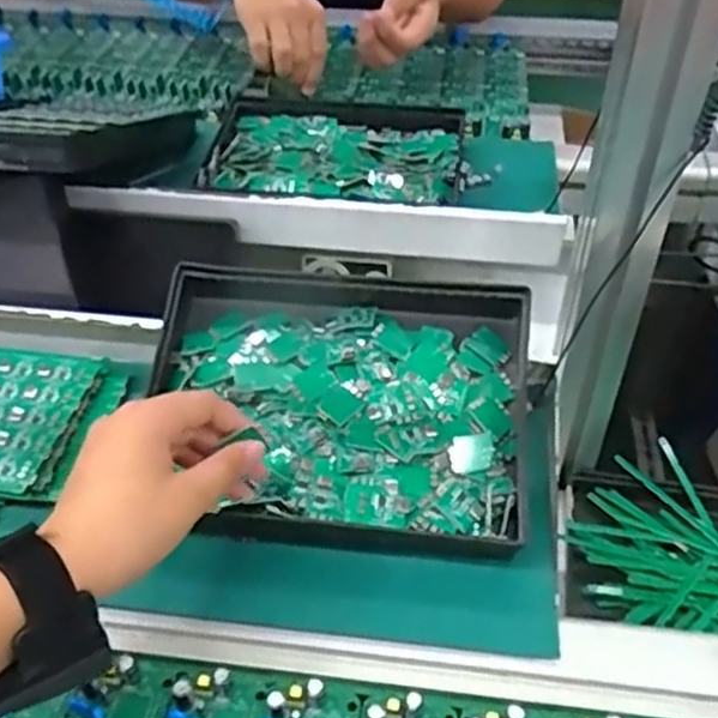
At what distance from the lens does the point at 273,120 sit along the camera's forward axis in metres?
0.785

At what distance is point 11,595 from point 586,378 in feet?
1.256

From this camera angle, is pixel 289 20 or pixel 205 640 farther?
pixel 289 20

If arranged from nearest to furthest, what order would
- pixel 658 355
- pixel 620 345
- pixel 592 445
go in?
pixel 620 345 < pixel 592 445 < pixel 658 355

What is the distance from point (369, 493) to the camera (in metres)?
0.449

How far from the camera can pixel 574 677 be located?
41.2 centimetres

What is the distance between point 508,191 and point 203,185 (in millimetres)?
275

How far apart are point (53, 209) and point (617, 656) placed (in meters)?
0.528

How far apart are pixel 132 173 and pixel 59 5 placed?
0.535 meters

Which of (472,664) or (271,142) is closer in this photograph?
(472,664)

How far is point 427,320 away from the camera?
1.736 feet

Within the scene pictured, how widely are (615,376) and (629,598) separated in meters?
0.150

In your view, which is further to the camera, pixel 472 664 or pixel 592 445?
pixel 592 445

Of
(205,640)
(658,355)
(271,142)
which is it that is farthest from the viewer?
(658,355)

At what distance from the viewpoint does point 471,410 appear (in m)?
0.490

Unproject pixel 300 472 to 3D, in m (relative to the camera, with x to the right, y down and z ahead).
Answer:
(-0.033, 0.064, 0.463)

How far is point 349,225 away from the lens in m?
0.670

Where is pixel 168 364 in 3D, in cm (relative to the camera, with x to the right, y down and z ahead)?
(-11.8, 0.4, 51.0)

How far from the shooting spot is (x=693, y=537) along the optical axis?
580mm

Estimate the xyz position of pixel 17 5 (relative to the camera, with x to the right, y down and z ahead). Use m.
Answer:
(-0.436, -0.452, 1.056)

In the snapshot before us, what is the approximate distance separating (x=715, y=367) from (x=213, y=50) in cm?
93.9

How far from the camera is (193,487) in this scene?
379mm

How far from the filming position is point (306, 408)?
49.0 centimetres
